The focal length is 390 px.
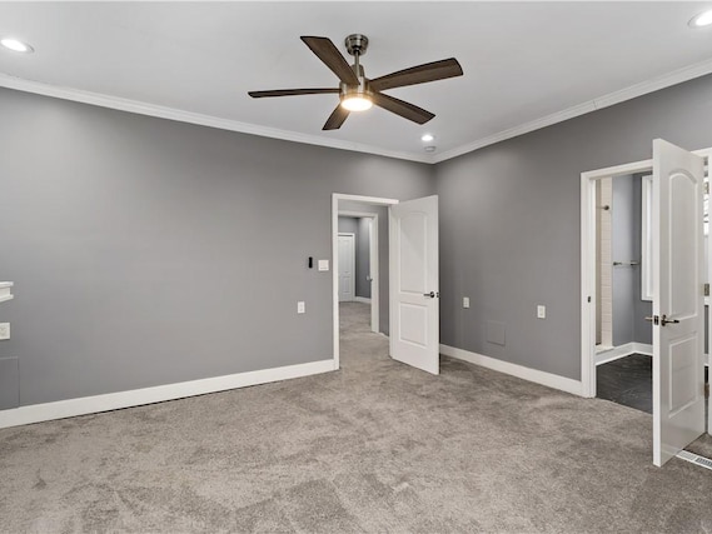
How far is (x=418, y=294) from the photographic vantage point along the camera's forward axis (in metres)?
4.53

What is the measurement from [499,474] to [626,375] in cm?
282

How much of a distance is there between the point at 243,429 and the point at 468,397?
79.2 inches

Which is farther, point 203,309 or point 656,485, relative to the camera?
point 203,309

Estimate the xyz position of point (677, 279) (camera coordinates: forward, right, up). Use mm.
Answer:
(2531, 2117, -82)

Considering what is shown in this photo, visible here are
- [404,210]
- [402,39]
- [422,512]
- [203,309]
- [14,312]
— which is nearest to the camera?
[422,512]

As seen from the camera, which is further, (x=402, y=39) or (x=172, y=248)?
(x=172, y=248)

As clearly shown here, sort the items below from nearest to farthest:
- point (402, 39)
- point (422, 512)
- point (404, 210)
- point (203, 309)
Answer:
point (422, 512)
point (402, 39)
point (203, 309)
point (404, 210)

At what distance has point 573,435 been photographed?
282 cm

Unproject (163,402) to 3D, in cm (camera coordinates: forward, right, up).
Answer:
(356, -176, -123)

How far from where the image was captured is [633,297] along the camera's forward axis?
17.0ft

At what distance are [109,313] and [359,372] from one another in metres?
2.55

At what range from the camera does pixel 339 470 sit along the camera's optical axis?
2.40 metres

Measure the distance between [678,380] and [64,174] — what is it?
484 centimetres

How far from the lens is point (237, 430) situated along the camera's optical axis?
2.97 meters

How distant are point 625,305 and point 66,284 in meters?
6.25

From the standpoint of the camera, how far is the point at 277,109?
3.59 metres

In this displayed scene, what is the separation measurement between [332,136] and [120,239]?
2371mm

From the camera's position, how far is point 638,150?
10.4 ft

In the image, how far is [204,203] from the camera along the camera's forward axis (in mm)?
3792

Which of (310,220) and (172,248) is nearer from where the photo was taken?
(172,248)

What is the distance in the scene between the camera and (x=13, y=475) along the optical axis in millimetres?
2377

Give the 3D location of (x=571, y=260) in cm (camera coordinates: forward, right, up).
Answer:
(370, 206, 6)
